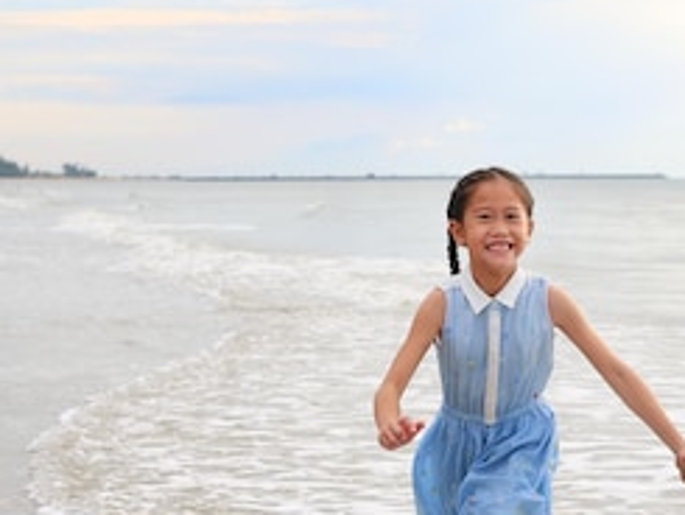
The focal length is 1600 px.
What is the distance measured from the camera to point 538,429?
4.79m

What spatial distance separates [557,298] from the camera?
4.89 m

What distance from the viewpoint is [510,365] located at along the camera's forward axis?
4.80 meters

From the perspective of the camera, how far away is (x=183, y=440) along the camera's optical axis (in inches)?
420

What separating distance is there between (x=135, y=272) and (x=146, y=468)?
1931 centimetres

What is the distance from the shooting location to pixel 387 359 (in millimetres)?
15767

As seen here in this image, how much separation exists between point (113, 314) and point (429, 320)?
15702 mm

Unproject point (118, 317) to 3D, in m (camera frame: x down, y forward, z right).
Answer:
(0.74, 19.86, -2.70)

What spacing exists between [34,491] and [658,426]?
511cm

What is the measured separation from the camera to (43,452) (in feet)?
33.5

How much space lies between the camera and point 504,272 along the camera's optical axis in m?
4.79

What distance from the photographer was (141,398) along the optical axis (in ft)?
41.8

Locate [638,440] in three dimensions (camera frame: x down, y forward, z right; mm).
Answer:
(1207, 10437, 1954)

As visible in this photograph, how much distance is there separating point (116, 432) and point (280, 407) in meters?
1.62

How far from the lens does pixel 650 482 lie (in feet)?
29.6

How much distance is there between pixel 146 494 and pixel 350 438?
211 cm

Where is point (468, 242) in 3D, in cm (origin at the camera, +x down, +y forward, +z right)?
(-5, 481, 38)
